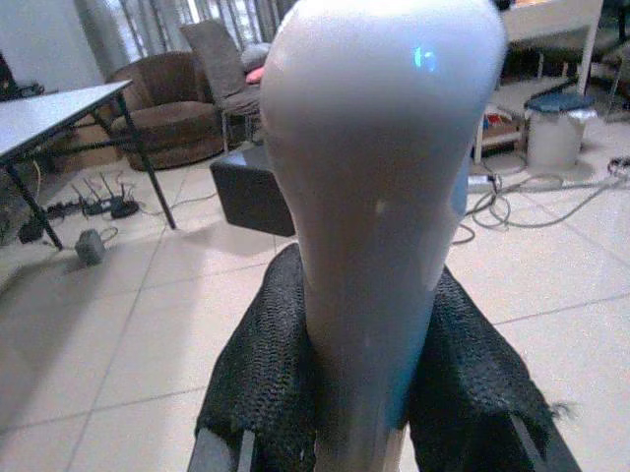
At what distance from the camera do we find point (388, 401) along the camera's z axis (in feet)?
0.211

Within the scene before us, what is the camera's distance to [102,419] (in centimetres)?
95.0

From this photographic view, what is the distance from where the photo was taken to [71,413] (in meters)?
0.977

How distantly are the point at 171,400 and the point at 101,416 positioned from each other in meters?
0.170

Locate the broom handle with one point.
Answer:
(374, 197)

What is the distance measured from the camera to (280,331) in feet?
0.198

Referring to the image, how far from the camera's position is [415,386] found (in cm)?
6.7

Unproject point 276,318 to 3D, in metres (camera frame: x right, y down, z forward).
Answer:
(-0.006, 0.013, 0.062)

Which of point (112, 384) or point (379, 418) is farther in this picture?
point (112, 384)

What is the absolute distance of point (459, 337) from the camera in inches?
2.41

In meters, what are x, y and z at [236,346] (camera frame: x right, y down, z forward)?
(-0.012, 0.017, 0.062)

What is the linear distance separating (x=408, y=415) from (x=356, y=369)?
1.9 cm

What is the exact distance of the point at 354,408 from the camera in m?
0.065

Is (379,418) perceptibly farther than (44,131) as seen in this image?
No

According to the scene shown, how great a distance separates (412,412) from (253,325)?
3.2cm

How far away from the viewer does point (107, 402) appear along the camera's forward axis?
3.241ft

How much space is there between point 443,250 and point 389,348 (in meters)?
0.016

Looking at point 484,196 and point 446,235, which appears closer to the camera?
point 446,235
